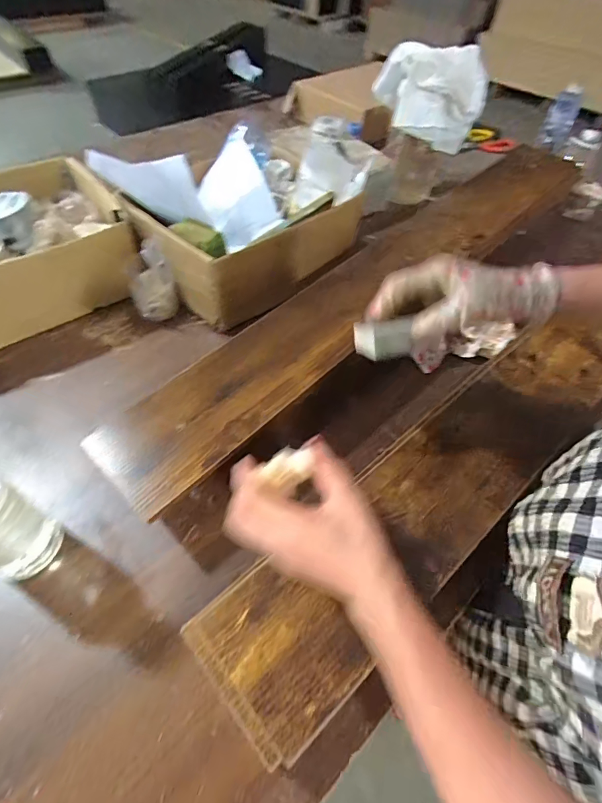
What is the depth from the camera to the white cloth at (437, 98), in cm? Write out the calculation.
Edge pixels: (371, 89), (487, 89)
Physical size parallel to the image plane ≈ 22.4 cm
Size in pixels = 487 - 371 = 116 px
Focal length ≈ 400 px
Distance = focal length * physical size / size in pixels = 400 * 22.4 / 116 = 77.2 cm
